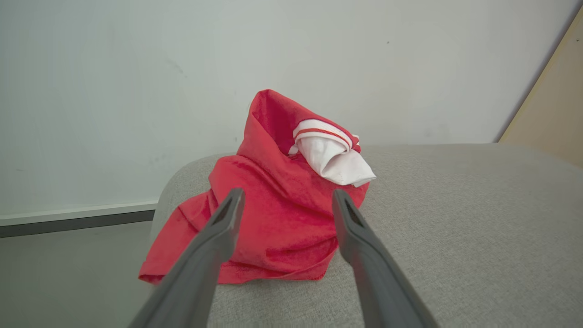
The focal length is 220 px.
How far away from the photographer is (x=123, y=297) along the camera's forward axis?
47.2cm

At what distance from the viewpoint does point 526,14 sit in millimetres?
680

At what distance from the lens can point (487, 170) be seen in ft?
1.254

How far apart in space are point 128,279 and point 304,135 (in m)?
0.562

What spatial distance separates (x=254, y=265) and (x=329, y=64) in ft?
1.839

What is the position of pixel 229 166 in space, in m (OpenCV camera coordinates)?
(-0.063, -0.017, 0.230)

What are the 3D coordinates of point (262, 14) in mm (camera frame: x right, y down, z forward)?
(-61, -358, 463)

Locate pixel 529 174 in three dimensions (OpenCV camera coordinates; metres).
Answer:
(0.448, -0.015, 0.391)

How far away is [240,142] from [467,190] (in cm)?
51.4

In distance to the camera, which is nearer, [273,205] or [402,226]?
[273,205]

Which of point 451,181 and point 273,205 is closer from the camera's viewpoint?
point 273,205

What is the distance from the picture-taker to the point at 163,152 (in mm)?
558

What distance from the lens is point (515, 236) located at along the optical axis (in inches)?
9.61

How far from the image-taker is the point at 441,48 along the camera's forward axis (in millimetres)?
649

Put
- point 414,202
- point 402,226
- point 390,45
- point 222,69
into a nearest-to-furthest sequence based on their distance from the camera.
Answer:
point 402,226 → point 414,202 → point 222,69 → point 390,45

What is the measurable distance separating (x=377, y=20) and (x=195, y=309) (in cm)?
70.2

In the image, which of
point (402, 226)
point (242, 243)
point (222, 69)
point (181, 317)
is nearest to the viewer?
point (181, 317)

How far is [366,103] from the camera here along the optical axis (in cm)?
68.0

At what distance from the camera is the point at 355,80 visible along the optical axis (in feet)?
2.043

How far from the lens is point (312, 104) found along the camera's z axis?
62.3 centimetres

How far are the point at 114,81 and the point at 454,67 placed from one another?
3.154 ft

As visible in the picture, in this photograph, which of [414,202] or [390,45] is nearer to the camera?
[414,202]

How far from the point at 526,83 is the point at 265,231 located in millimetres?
1340
